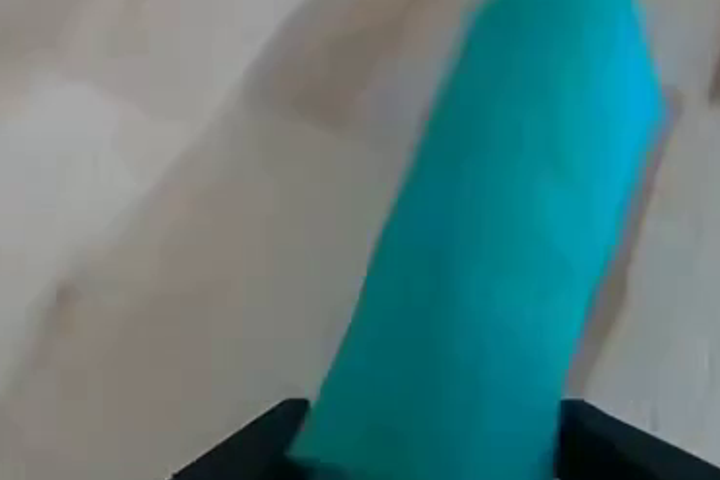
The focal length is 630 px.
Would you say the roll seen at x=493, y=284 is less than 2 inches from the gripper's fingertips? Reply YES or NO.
YES.
